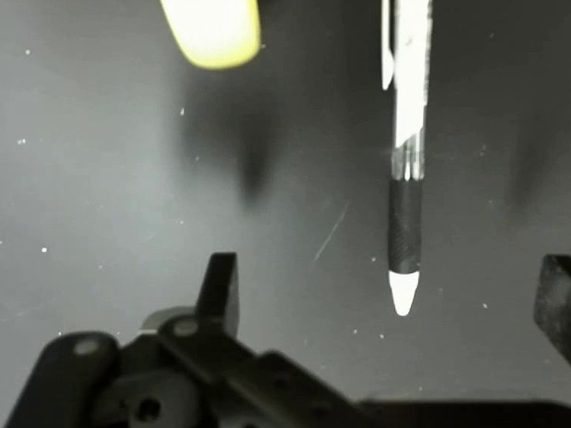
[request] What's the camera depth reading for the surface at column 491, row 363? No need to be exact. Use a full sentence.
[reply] The camera is separated from the surface at column 491, row 363 by 0.23 meters.
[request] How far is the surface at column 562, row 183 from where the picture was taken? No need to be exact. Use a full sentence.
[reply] From the lens, the surface at column 562, row 183 is about 0.20 meters away.
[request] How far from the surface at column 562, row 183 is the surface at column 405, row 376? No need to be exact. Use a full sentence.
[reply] Taking depth into account, the surface at column 405, row 376 and the surface at column 562, row 183 are 0.10 meters apart.
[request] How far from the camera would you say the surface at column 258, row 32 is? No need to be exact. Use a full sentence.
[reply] The surface at column 258, row 32 sits 0.12 meters from the camera.
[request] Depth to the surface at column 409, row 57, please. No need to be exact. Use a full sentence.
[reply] The camera sees the surface at column 409, row 57 at a depth of 0.17 meters.
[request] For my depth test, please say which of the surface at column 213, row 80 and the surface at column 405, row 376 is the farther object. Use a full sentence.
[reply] In this photo, of the surface at column 213, row 80 and the surface at column 405, row 376, the more distant one is the surface at column 405, row 376.
